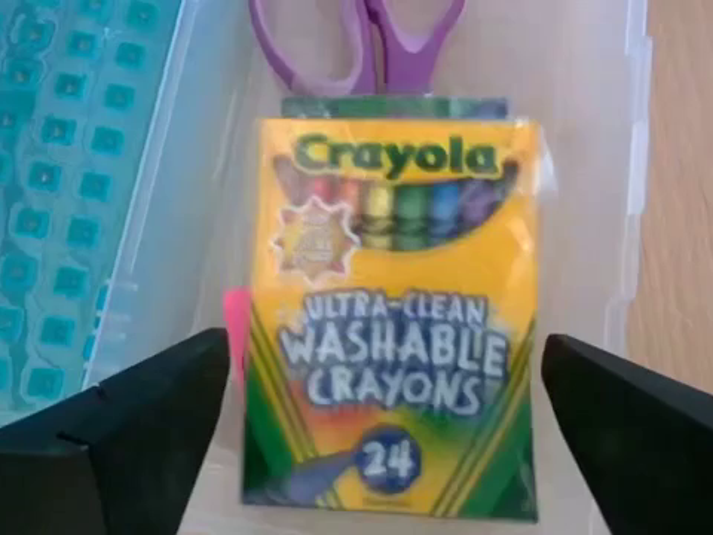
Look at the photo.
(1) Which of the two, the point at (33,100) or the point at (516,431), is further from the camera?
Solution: The point at (33,100) sits farther back.
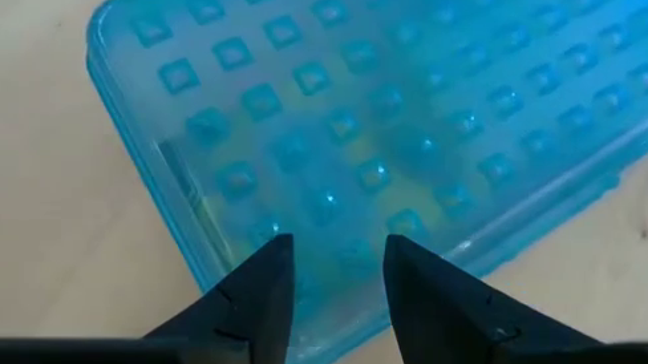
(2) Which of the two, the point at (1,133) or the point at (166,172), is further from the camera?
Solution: The point at (1,133) sits farther back.
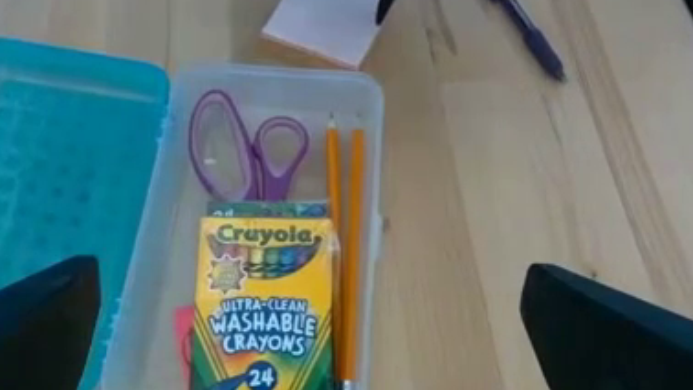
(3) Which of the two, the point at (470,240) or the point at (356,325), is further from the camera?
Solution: The point at (470,240) sits farther back.
